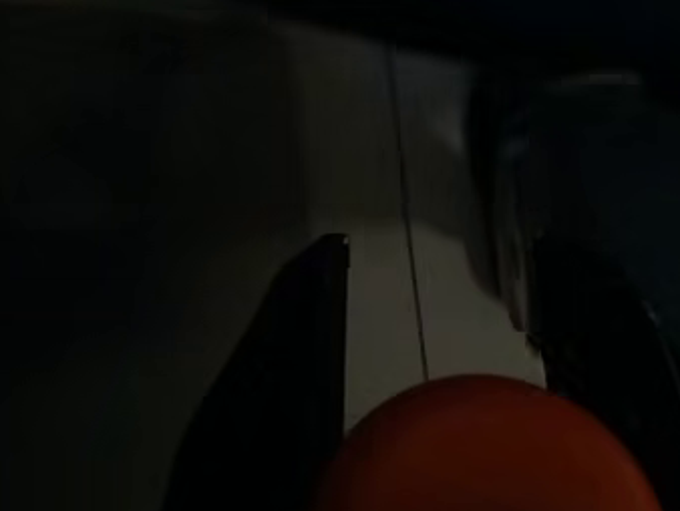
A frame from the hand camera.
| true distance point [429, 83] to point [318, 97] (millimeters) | 95 |
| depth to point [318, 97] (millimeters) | 685 |
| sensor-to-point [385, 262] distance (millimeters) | 716 |
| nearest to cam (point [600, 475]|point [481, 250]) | point [600, 475] |
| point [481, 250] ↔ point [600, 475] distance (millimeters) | 654 |
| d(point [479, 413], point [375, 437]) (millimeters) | 9 |
